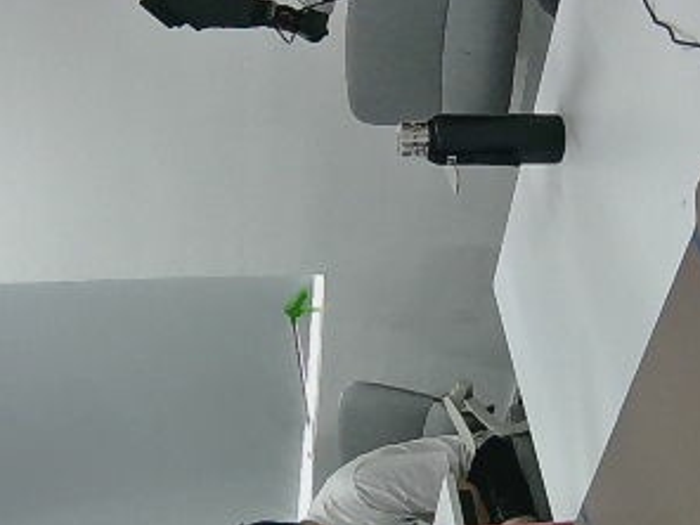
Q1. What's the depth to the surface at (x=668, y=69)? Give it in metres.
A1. 1.147 m

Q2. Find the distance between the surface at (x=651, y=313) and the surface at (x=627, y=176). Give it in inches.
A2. 6.7 in

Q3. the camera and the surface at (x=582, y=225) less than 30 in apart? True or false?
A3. false

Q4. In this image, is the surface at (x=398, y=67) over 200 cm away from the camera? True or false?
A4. true

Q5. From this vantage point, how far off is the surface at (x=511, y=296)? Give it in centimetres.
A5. 175.7 cm

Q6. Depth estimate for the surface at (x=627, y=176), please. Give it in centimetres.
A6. 126.6 cm

